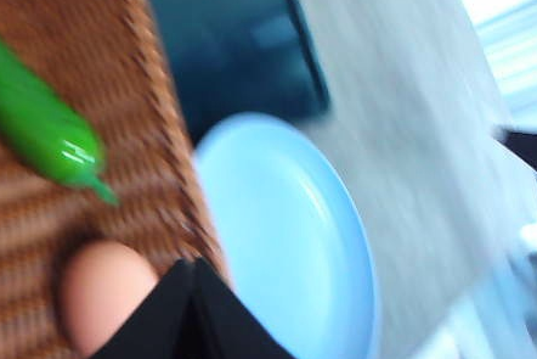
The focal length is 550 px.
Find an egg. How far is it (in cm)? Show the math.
Position in the image: (107, 279)
Opposite edges: (64, 328), (131, 249)
Size in pixels = √((131 − 64)² + (328 − 249)²) = 104 px
Actual size ≈ 4.5 cm
Depth = focal length × actual size / size in pixels = 550 × 4.5 / 104 = 23.8 cm
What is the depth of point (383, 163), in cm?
56.1
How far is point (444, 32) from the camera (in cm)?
83.4
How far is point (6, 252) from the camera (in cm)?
25.3
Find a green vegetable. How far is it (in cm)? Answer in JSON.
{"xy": [40, 127], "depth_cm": 24.8}
